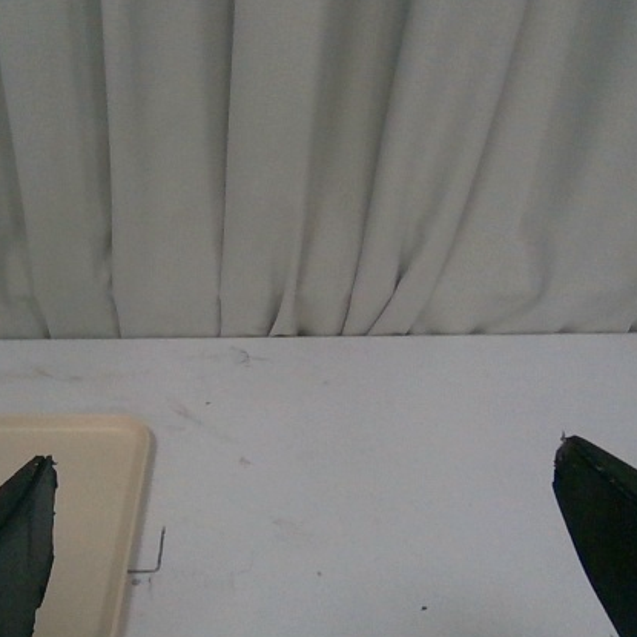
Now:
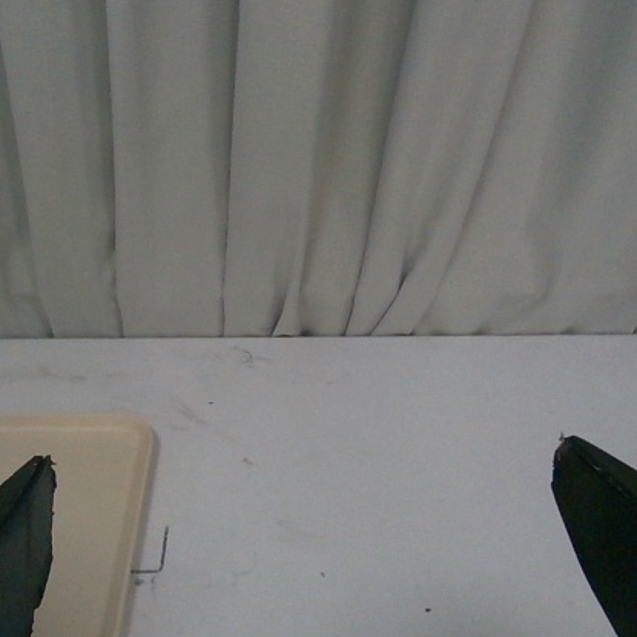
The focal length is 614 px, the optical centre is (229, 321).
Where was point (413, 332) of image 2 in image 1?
[410, 331]
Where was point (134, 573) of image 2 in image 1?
[131, 572]
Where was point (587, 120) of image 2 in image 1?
[581, 119]
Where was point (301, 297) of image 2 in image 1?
[298, 296]
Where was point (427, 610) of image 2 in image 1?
[423, 608]
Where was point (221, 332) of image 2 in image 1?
[218, 332]
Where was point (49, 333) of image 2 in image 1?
[46, 334]
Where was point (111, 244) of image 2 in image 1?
[107, 245]
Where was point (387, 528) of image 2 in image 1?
[384, 527]
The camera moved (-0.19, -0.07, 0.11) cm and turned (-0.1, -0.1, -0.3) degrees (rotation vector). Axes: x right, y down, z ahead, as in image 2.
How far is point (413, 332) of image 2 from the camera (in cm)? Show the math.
Same point in image 1: (410, 331)
Lens distortion: small
With the camera's turn undone = (410, 331) rotated by (0.1, 0.1, 0.3) degrees = (411, 331)
Parallax in x = 411 - 413 = -2 px, too small to triangulate
Depth ≈ 63.3 cm
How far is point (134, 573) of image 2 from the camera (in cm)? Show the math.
Same point in image 1: (131, 572)
Lens distortion: small
With the camera's turn undone = (131, 572) rotated by (0.1, 0.1, 0.3) degrees = (131, 570)
Parallax in x = 131 - 134 = -3 px, too small to triangulate
Depth ≈ 39.1 cm
